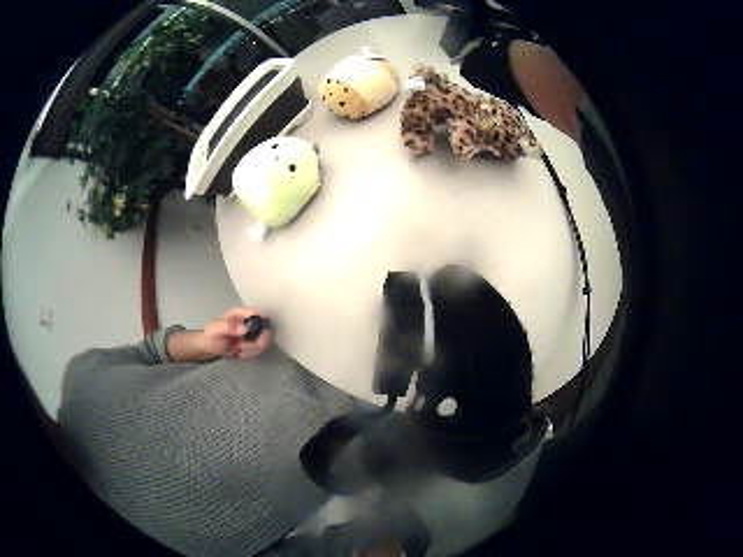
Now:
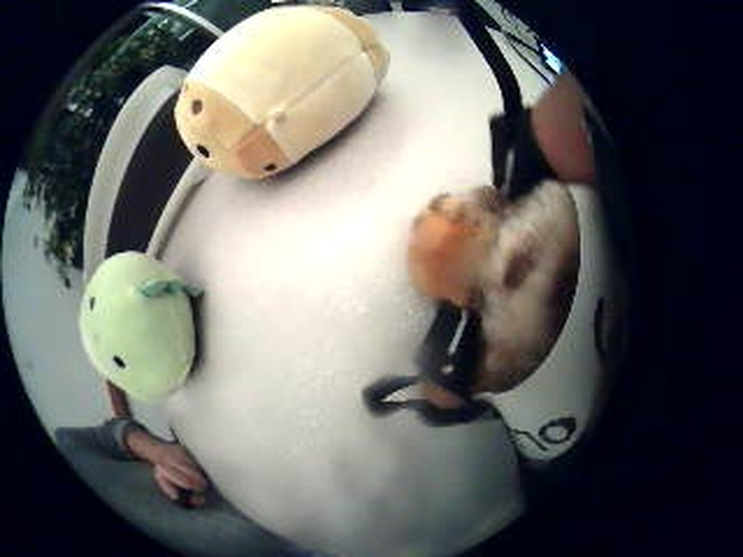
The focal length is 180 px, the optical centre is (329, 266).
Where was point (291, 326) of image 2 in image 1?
[373, 154]
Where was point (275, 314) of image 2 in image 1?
[365, 154]
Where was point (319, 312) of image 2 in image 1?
[384, 147]
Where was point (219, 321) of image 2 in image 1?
[331, 169]
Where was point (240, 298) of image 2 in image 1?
[345, 155]
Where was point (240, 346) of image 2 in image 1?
[346, 172]
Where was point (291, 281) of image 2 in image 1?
[372, 143]
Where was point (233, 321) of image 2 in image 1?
[341, 164]
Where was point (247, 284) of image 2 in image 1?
[349, 149]
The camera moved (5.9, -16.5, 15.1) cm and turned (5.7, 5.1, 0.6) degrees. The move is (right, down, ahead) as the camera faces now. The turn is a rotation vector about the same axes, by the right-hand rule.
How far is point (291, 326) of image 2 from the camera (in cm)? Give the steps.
Same point in image 1: (373, 154)
Lens distortion: too large to triangulate
Depth by eye ≈ 9.0 cm
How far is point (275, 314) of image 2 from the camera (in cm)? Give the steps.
Same point in image 1: (365, 154)
Lens distortion: too large to triangulate
Depth by eye ≈ 9.6 cm
